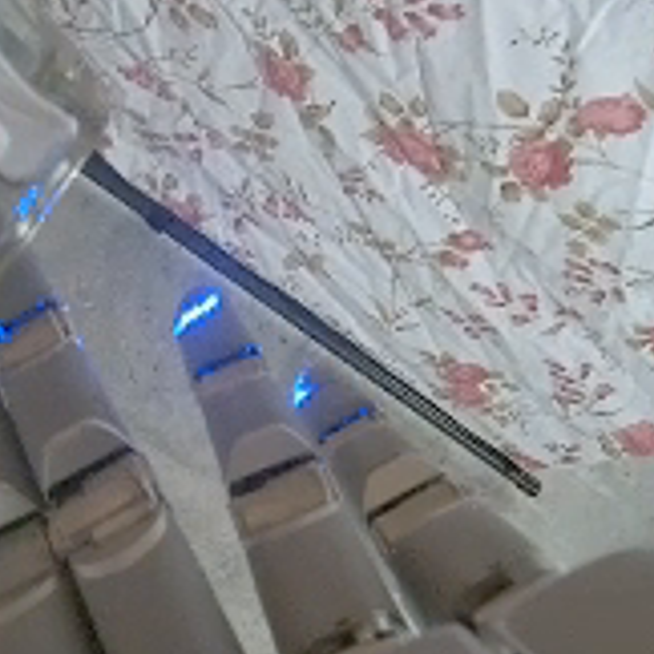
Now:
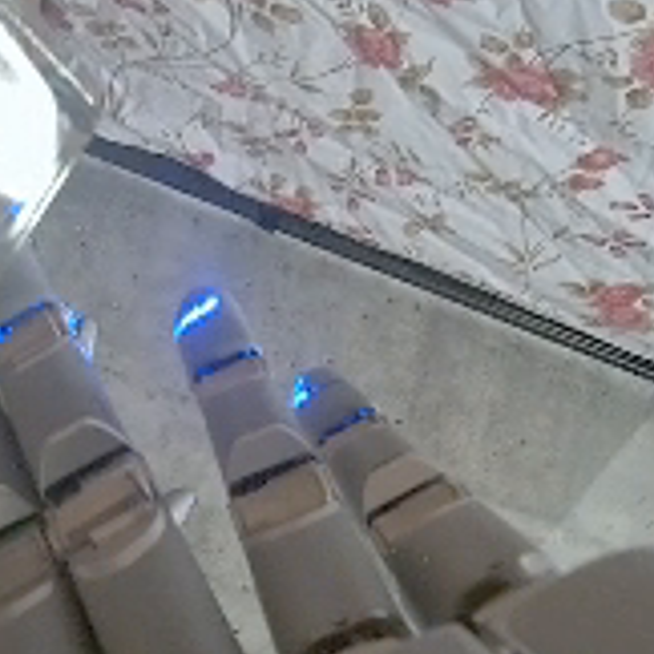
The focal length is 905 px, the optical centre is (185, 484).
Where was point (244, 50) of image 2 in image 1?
[156, 41]
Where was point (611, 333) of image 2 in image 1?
[454, 407]
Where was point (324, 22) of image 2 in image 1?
[238, 36]
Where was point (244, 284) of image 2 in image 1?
[120, 277]
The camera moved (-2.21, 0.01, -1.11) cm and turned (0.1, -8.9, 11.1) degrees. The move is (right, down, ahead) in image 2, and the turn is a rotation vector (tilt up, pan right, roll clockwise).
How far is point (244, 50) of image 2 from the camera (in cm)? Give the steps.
In image 1: (156, 41)
Lens distortion: small, but non-square pixels can throw off triangulation
Depth by eye ≈ 74.8 cm
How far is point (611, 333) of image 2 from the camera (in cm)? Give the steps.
In image 1: (454, 407)
Lens distortion: small, but non-square pixels can throw off triangulation
Depth by eye ≈ 101.9 cm
